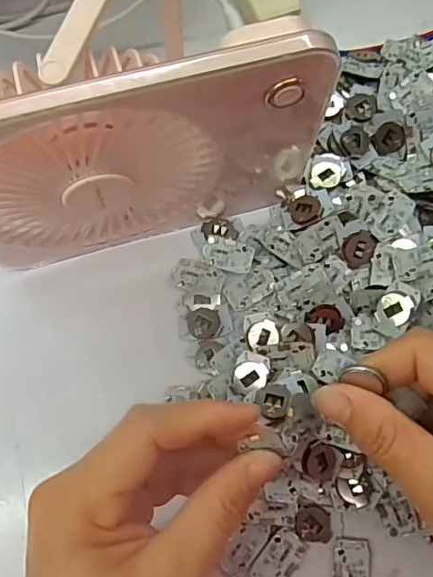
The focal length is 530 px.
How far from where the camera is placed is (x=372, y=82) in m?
0.336

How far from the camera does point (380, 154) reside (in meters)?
0.329

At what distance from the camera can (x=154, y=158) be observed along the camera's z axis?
266 millimetres

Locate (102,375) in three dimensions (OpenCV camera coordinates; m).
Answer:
(-0.065, 0.050, 0.301)

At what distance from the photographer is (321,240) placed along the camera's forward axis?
11.79 inches

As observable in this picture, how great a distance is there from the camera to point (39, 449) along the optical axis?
0.288 m

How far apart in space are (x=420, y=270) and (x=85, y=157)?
18.3 centimetres

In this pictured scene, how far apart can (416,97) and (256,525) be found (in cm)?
26.9

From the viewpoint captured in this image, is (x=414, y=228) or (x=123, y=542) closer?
(x=123, y=542)

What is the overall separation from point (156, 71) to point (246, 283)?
0.453ft

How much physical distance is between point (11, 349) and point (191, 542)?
162 millimetres

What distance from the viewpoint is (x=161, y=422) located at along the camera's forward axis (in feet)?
0.644

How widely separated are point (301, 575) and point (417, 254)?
7.03 inches

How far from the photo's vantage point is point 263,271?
0.307 m

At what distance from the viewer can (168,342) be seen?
0.993ft

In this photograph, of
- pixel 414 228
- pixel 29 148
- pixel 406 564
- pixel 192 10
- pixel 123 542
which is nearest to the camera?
pixel 123 542

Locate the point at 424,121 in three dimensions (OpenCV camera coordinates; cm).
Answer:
(12.5, -10.1, 32.0)

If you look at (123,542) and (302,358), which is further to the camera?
(302,358)

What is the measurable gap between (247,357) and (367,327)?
68mm

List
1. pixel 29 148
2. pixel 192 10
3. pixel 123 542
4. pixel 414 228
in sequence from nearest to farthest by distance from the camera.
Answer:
1. pixel 123 542
2. pixel 29 148
3. pixel 414 228
4. pixel 192 10

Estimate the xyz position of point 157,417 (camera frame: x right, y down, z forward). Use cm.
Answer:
(-2.2, 4.8, 19.7)

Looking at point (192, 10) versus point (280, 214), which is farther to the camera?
point (192, 10)

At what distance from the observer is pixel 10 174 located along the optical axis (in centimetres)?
23.8
